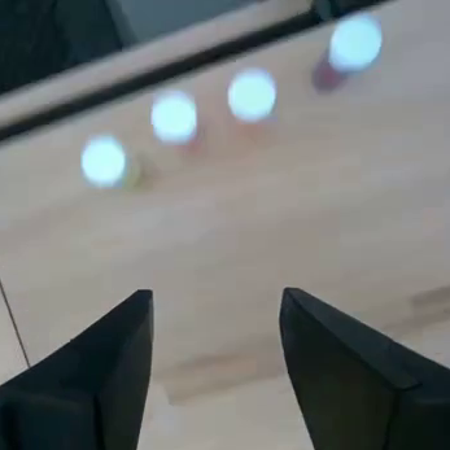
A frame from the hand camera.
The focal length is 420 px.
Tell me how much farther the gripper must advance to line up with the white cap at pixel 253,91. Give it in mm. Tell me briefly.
I'd say 151 mm.
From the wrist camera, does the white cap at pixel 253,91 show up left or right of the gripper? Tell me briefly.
Right, no doubt.
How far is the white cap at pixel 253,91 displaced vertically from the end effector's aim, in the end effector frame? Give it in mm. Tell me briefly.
Estimate: 49 mm up.
